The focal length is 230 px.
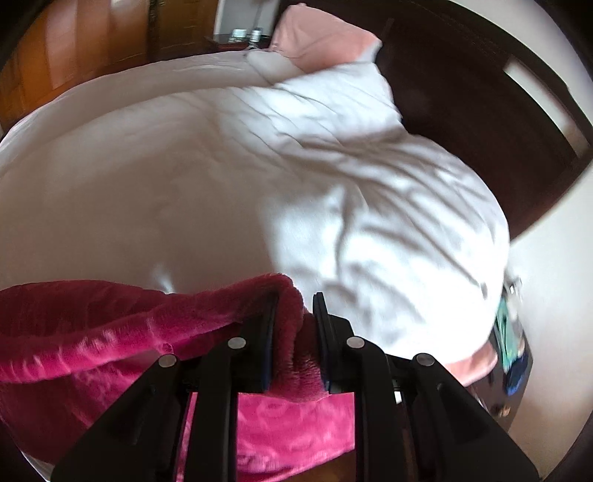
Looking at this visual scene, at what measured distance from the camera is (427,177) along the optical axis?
0.330 metres

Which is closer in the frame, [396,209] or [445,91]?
[396,209]

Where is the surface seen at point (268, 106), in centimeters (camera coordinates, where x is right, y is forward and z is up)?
(-5.4, 43.3, 30.1)

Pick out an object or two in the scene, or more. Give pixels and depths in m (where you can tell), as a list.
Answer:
- dark headboard (481, 122)
- duvet (185, 185): 0.297 m

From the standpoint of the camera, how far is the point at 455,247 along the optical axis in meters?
0.280

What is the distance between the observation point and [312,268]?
0.784ft

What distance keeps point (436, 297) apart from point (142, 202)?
419 mm

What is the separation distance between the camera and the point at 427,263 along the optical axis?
0.257 meters

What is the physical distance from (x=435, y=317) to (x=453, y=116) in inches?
19.84

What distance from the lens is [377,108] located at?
0.449 metres

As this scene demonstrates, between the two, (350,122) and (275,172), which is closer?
(275,172)

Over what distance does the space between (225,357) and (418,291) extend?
0.822ft

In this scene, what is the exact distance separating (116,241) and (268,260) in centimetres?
20.8

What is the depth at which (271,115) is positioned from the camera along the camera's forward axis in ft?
1.405

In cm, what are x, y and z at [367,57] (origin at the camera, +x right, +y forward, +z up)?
(26.3, 58.3, 67.0)

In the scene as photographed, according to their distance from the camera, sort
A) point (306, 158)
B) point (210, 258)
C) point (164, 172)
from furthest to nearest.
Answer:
1. point (306, 158)
2. point (164, 172)
3. point (210, 258)

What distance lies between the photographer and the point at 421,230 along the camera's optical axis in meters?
0.280

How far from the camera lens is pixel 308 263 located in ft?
0.786
